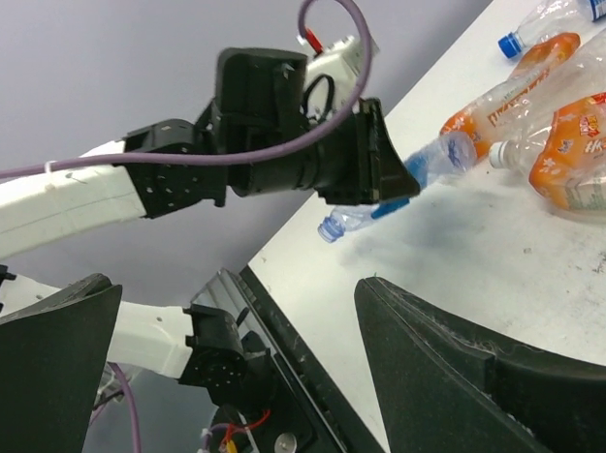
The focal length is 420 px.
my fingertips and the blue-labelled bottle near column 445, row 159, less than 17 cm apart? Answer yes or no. no
